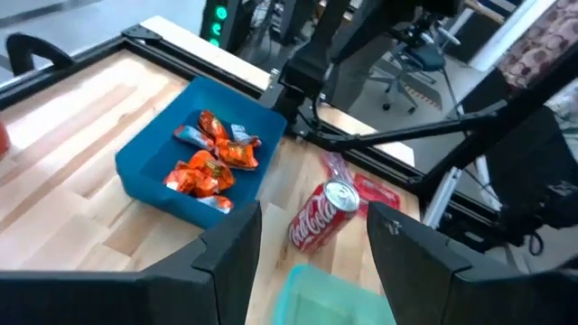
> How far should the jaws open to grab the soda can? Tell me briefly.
Best guess: 58mm.
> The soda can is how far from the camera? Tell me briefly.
Around 385mm.
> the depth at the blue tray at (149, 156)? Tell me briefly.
Close to 460mm.
